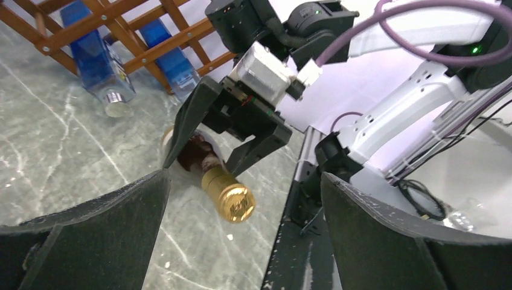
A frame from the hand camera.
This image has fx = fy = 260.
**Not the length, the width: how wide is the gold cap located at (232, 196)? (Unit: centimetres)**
2.7 cm

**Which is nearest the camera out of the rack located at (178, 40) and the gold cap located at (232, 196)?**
the gold cap

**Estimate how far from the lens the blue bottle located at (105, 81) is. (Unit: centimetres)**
40.7 cm

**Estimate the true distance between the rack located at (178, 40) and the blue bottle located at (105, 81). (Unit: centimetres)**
17.9 cm

